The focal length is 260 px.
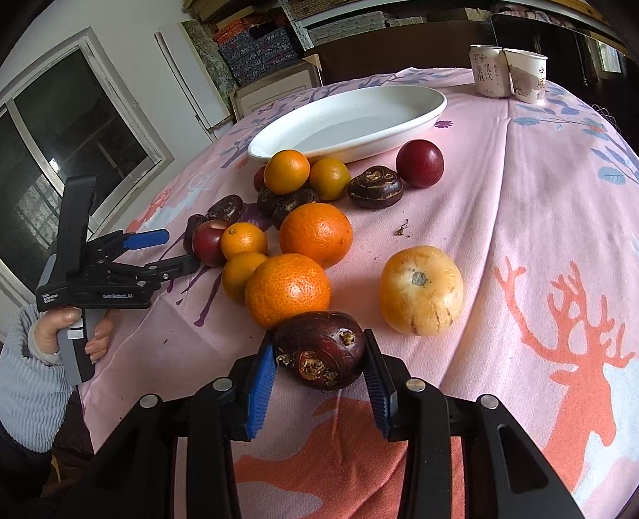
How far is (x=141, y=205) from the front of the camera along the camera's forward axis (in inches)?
43.03

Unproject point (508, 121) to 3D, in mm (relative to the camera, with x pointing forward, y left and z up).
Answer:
(211, -227, 172)

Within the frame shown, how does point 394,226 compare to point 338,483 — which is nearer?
point 338,483

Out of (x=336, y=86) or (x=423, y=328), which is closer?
(x=423, y=328)

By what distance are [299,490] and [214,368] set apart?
93 mm

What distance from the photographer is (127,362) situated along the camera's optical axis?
179 millimetres

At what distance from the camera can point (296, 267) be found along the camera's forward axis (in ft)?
0.414

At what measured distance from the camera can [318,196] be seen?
209 mm

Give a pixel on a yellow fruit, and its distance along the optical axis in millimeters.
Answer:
(421,290), 101 millimeters

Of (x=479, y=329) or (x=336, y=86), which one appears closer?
(x=479, y=329)

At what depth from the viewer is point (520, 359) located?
8.5 cm

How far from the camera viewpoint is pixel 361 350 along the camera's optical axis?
0.101 meters

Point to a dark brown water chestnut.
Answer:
(321, 350)

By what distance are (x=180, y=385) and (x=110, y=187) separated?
180.8cm

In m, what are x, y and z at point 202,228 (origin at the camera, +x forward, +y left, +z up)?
(0.204, 0.101, 0.028)

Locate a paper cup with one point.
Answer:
[525, 76]

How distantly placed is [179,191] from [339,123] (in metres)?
0.317

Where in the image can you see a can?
(486, 70)

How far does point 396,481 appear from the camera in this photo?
0.235 ft

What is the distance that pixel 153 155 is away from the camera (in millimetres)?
1170

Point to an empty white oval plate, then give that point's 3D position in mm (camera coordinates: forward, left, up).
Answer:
(348, 124), at (319, -40, 189)

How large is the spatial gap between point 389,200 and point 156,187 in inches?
55.56
